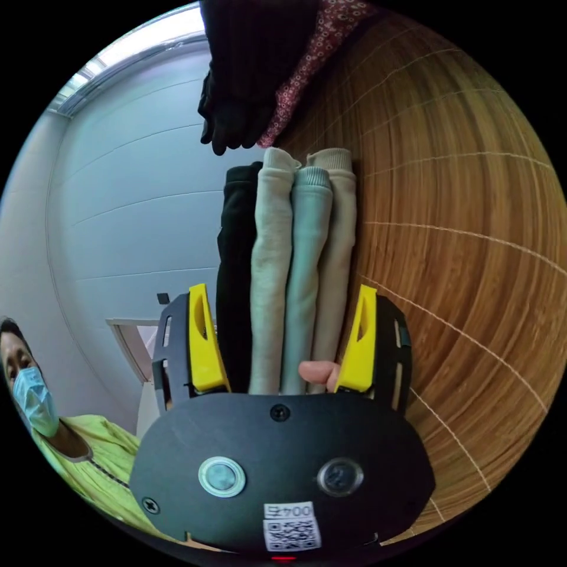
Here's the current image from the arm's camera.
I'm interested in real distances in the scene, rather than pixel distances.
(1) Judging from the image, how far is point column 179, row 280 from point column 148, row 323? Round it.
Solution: 59 cm or so.
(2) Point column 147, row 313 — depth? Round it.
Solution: 119 cm.
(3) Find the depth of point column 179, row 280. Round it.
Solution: I'd estimate 117 cm.
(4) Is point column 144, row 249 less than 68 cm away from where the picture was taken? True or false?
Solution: False
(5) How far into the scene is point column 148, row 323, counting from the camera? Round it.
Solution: 122 cm from the camera.
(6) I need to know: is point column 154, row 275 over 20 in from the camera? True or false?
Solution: True
